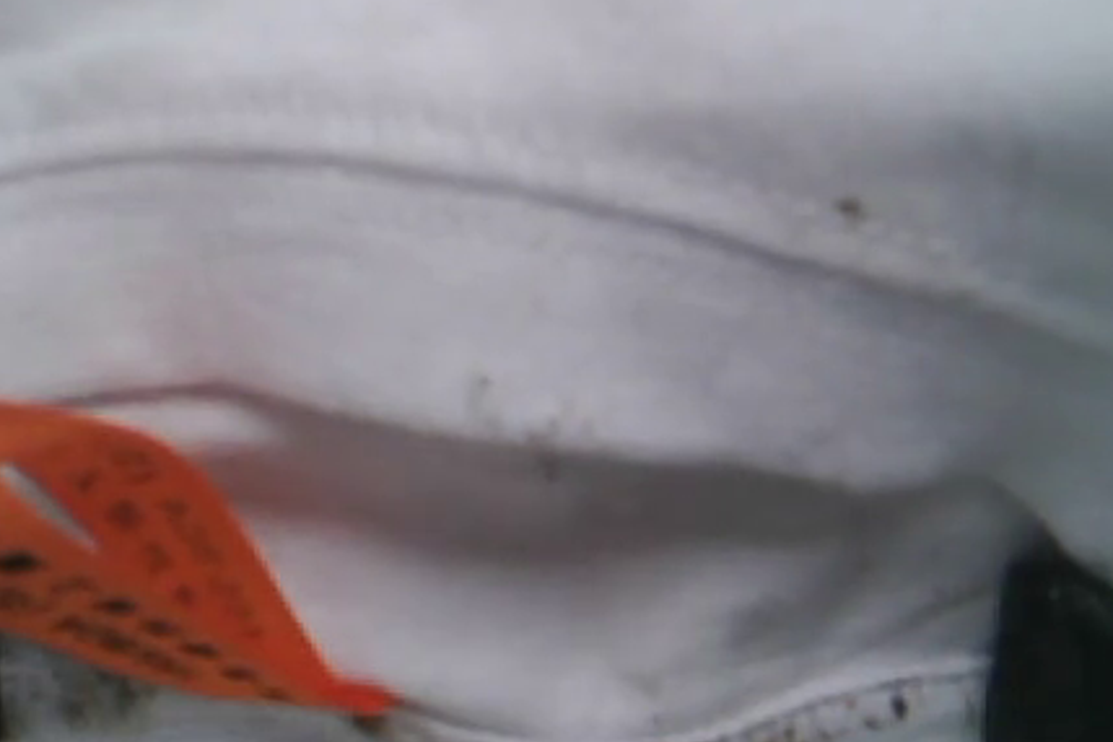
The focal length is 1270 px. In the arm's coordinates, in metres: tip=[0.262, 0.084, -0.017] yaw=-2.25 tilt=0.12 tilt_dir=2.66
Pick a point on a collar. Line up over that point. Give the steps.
Collar: at (514, 271)
Spot straight below the gripper: (500, 656)
Gap right in the picture: about 0.001 m
Gap up in the picture: about 0.042 m
Picture right, in the arm's axes = (cos(yaw), sin(yaw)) = (cos(-2.25), sin(-2.25)) = (-0.628, -0.778)
Picture up, in the arm's axes = (-sin(yaw), cos(yaw)) = (0.778, -0.628)
Move = gap right * picture right + gap up * picture up = 0.001 * (-0.628, -0.778) + 0.042 * (0.778, -0.628) = (0.032, -0.027) m
Target = tip + move = (0.262, 0.084) + (0.032, -0.027) = (0.294, 0.057) m
Distance to move = sqrt(0.032^2 + (-0.027)^2) = 0.042 m
Lined up before moving (within 0.02 m)? 0.042 >= 0.02, so no
